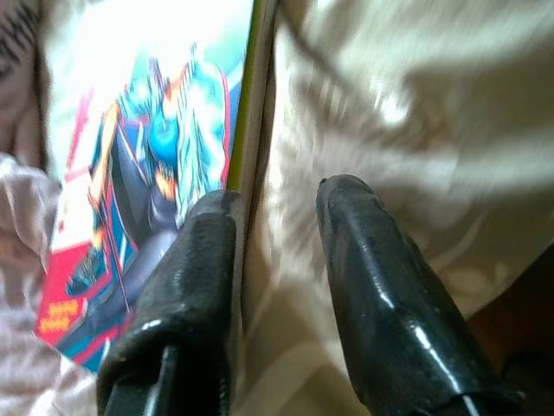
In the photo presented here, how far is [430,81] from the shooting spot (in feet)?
0.315

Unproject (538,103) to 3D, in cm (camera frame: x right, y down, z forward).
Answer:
(6.5, -2.5, 8.7)

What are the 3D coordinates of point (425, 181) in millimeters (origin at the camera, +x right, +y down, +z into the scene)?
(42, -6, 98)

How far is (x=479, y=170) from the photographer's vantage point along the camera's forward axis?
9.4cm

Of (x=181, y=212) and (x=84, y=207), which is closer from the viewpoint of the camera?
(x=181, y=212)

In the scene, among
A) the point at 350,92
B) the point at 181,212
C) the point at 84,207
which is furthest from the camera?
the point at 84,207

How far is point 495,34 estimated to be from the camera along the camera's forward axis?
0.087 meters

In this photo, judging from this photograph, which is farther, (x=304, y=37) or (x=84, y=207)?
(x=84, y=207)

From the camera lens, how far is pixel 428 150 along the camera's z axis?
99 millimetres

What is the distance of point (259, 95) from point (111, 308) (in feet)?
0.452

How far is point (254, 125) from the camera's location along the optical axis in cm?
13.4

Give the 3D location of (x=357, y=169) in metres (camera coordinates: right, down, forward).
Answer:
(0.025, -0.011, 0.108)

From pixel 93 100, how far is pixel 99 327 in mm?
153

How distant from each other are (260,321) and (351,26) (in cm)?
10.5

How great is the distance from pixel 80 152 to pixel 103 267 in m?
0.087

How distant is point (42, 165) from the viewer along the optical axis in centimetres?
28.7

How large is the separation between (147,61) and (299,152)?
0.444 ft

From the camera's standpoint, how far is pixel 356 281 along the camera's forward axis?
65mm

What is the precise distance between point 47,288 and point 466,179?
0.801ft

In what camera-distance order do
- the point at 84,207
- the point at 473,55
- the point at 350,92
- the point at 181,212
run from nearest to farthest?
the point at 473,55, the point at 350,92, the point at 181,212, the point at 84,207

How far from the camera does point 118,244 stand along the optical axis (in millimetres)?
191

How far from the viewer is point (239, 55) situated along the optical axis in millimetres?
132

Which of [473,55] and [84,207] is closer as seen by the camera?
[473,55]
